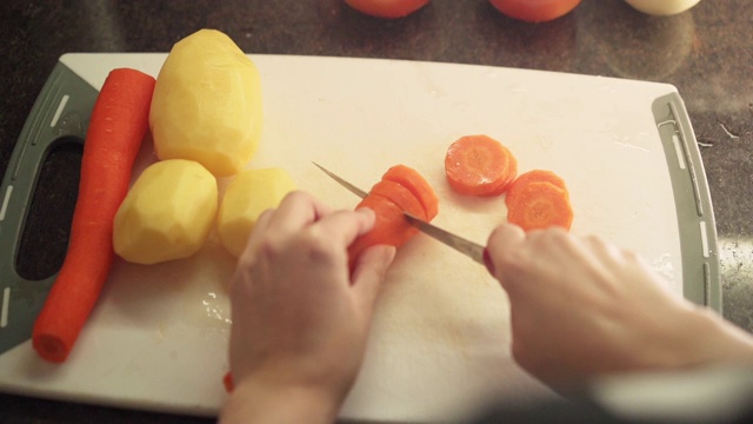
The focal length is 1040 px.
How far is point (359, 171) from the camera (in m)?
0.695
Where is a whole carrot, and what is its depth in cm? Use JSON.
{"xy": [95, 210], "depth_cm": 65.7}
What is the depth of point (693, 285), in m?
0.656
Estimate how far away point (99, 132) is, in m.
0.685
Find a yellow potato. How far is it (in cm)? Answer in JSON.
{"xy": [207, 104], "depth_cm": 65.4}
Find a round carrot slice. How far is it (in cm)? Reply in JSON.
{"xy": [479, 166], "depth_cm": 67.8}
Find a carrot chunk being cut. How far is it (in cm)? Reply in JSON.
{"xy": [394, 209], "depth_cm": 64.3}
